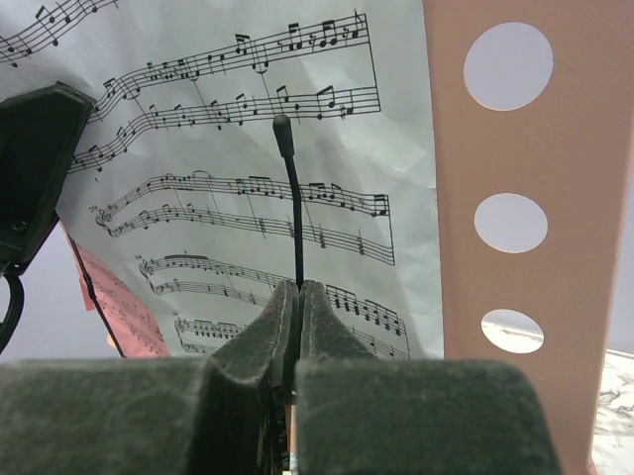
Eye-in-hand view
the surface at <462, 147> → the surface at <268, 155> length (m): 0.079
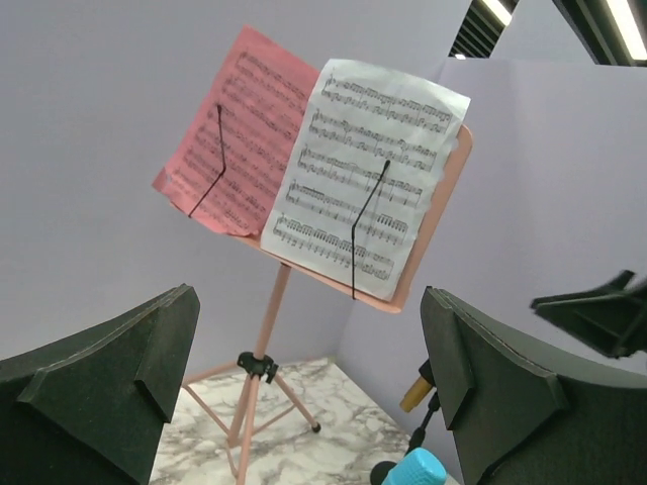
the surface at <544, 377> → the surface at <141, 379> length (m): 0.096
